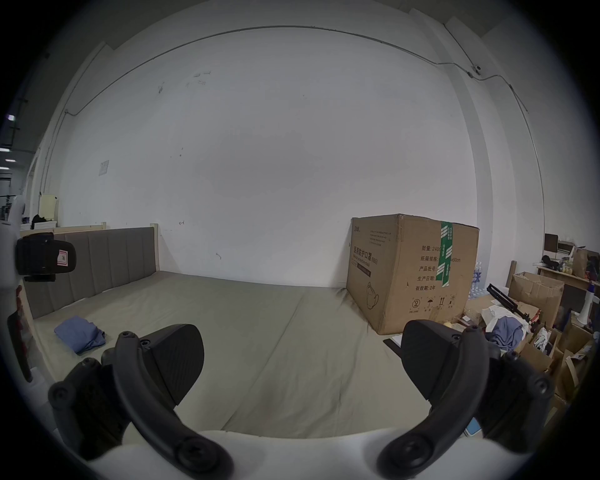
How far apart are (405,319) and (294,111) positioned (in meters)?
1.471

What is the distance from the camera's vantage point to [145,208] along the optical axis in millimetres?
1140

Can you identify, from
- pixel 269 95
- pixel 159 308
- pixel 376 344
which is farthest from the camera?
pixel 269 95

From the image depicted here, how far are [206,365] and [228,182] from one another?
110.5 cm

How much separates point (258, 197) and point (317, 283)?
28.46 inches

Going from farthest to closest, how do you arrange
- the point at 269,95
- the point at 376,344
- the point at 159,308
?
the point at 269,95 → the point at 159,308 → the point at 376,344

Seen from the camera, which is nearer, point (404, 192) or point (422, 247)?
point (422, 247)

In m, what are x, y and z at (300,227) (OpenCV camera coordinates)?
(0.005, -0.087, 1.186)

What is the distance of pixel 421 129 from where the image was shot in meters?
1.111

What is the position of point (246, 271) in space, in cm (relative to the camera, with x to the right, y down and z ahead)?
(-37.6, 21.8, 120.4)

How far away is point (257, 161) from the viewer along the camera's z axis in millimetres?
1139

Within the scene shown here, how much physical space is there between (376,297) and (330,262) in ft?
1.708

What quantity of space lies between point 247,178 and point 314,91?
0.898m

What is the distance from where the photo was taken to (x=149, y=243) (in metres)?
1.054

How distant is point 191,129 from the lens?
43.16 inches

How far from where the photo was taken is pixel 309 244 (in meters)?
1.198

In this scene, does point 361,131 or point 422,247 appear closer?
point 422,247

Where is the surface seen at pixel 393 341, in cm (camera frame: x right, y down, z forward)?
(36.6, 39.5, 56.0)

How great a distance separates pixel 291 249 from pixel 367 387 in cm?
94.4

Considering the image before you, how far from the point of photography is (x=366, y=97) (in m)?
1.087

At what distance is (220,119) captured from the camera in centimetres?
109.7

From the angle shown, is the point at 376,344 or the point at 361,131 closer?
the point at 376,344

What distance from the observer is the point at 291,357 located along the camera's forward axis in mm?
486
